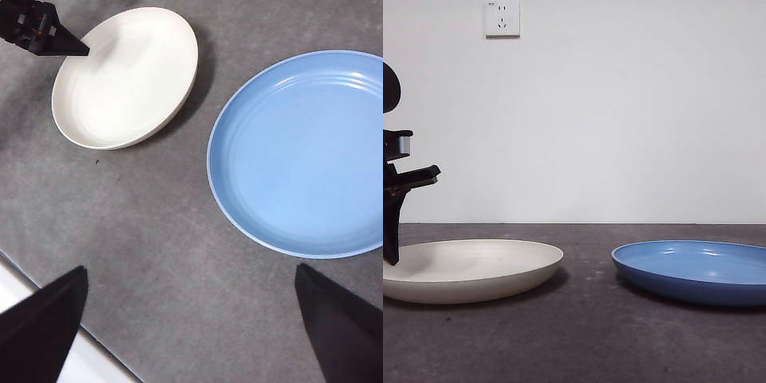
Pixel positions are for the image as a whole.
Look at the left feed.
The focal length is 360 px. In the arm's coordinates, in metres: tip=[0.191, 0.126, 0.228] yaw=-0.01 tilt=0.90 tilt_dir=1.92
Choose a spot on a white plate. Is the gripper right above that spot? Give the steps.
White plate: pixel (125, 76)
Going straight down, the gripper lands at: (291, 330)
Offset right in the picture ≈ -0.169 m
Offset up in the picture ≈ 0.305 m
Picture right, in the arm's axes = (cos(yaw), sin(yaw)) = (cos(-0.01), sin(-0.01)) = (1.000, -0.010)
Picture up, in the arm's axes = (-sin(yaw), cos(yaw)) = (0.010, 1.000)
Move = offset right * picture right + offset up * picture up = -0.169 * (1.000, -0.010) + 0.305 * (0.010, 1.000) = (-0.166, 0.307) m
New position = tip + move = (0.191, 0.126) + (-0.166, 0.307) = (0.025, 0.433) m
Length of the move = sqrt((-0.166)^2 + 0.307^2) = 0.349 m
Lined up (within 0.02 m)? 0.349 >= 0.02, so no
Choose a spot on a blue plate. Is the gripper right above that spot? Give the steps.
Blue plate: pixel (326, 152)
Going straight down, the gripper lands at: (291, 330)
Offset right in the picture ≈ 0.050 m
Offset up in the picture ≈ 0.151 m
Picture right, in the arm's axes = (cos(yaw), sin(yaw)) = (cos(-0.01), sin(-0.01)) = (1.000, -0.010)
Picture up, in the arm's axes = (-sin(yaw), cos(yaw)) = (0.010, 1.000)
Move = offset right * picture right + offset up * picture up = 0.050 * (1.000, -0.010) + 0.151 * (0.010, 1.000) = (0.052, 0.150) m
New position = tip + move = (0.191, 0.126) + (0.052, 0.150) = (0.243, 0.276) m
Length of the move = sqrt(0.052^2 + 0.150^2) = 0.159 m
Lined up (within 0.02 m)? 0.159 >= 0.02, so no
